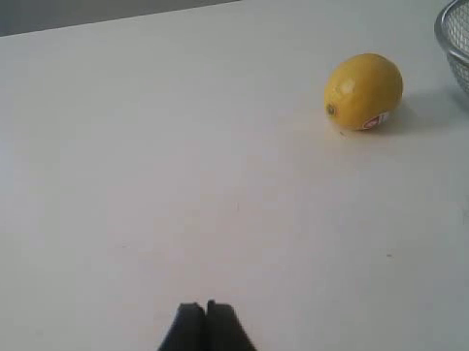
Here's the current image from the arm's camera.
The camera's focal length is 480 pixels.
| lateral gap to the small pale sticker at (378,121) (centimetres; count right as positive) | +14.1 |
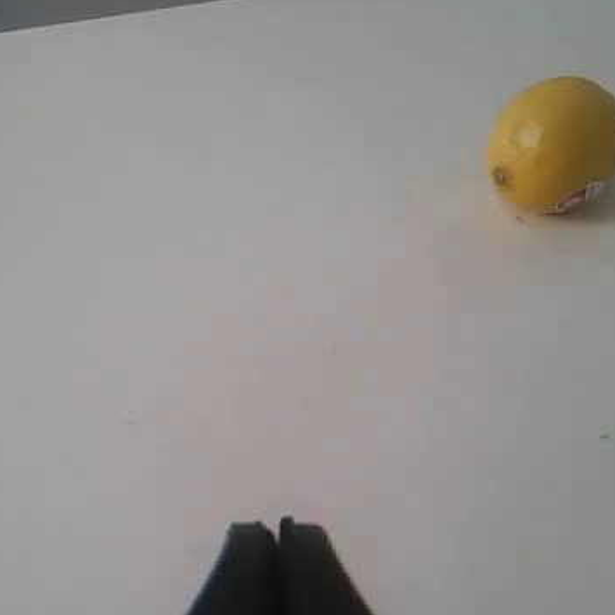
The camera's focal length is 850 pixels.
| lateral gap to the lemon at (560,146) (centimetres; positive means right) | +12.3 |
